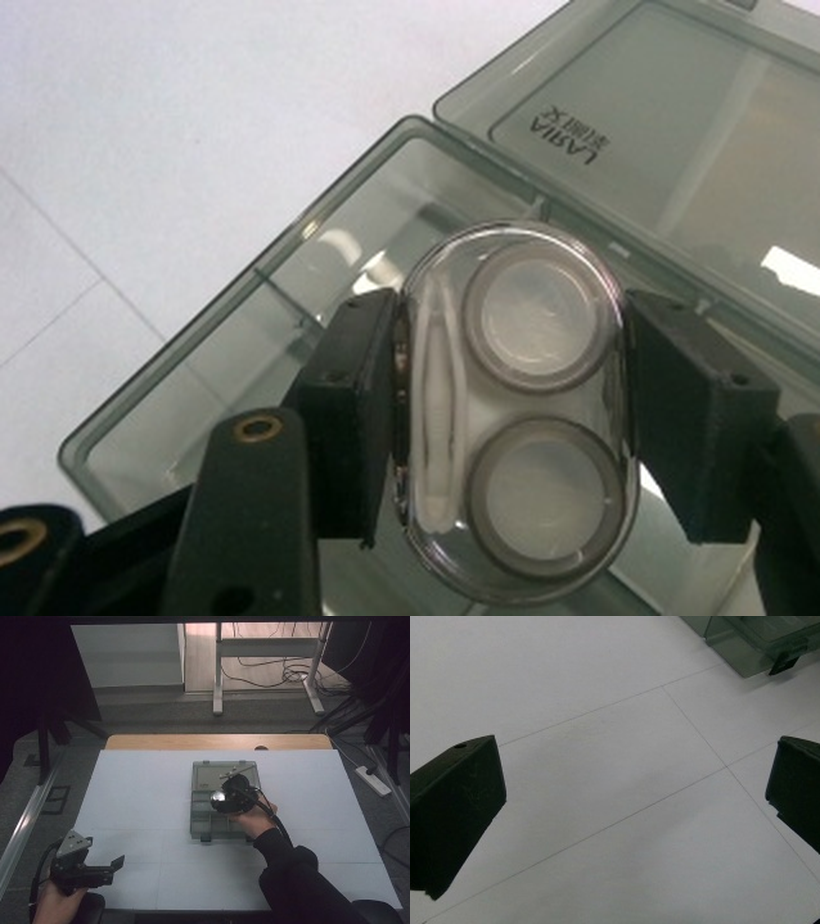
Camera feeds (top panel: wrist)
1. Does the camera see the spot at [631, 99] from a shorter distance than the spot at [408, 450]?
no
2. Does the camera see the spot at [583, 386] from a shorter distance than the smoky translucent box at [300, 319]?
yes
3. Does the camera see the spot at [339, 483] from a shorter distance than the spot at [321, 317]?
yes
4. Can you estimate how far the spot at [408, 450] is from the smoky translucent box at [300, 319]?
approx 109 mm
5. Distance from the spot at [631, 99] to the spot at [321, 317]?
Around 139 mm.
